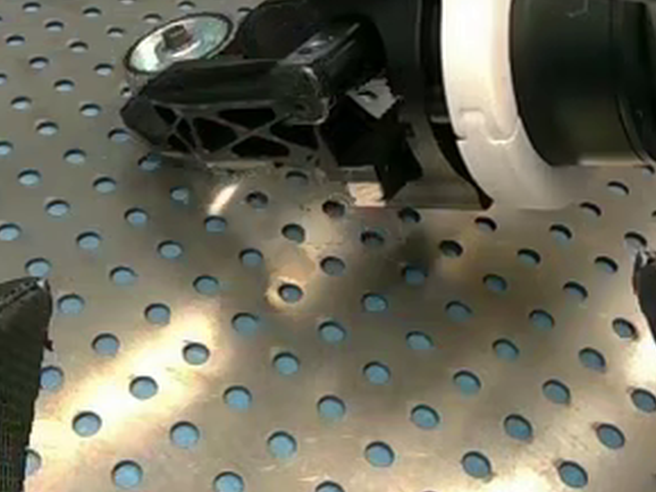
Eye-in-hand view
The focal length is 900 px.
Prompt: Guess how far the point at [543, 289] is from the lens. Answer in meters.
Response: Somewhere near 0.229 meters.

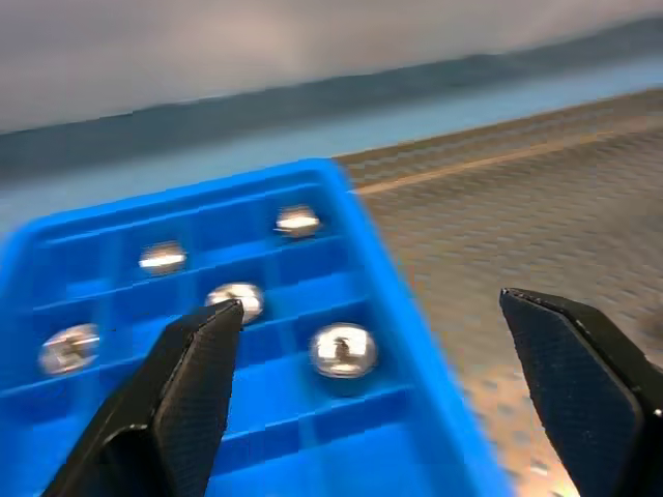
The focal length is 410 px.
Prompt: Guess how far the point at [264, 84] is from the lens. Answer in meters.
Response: Somewhere near 0.522 meters.

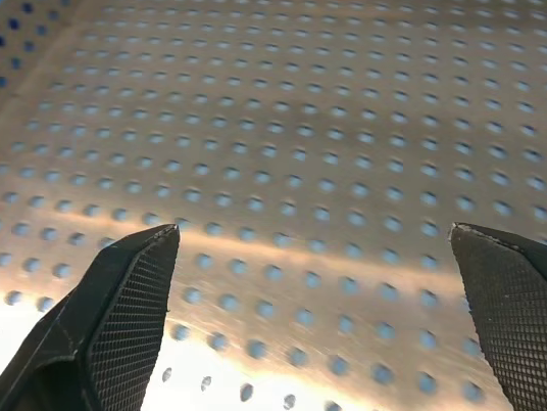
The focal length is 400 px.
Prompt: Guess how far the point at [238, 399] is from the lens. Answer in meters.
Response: Somewhere near 0.160 meters.

